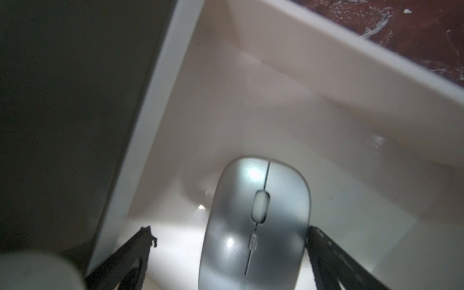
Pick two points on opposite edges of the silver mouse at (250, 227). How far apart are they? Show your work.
Physical size ≈ 5.9 cm
Opposite edges: (208, 220), (305, 236)
Size in pixels = sqrt((305 - 208)^2 + (236 - 220)^2) = 98 px
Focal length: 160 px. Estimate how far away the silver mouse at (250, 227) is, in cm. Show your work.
Depth = focal length * physical size / size in pixels = 160 * 5.9 / 98 = 9.6 cm
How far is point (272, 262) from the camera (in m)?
0.095
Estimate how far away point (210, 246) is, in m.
0.100
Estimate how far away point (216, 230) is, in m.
0.101
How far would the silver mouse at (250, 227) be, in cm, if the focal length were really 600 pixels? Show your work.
Depth = focal length * physical size / size in pixels = 600 * 5.9 / 98 = 36.1 cm
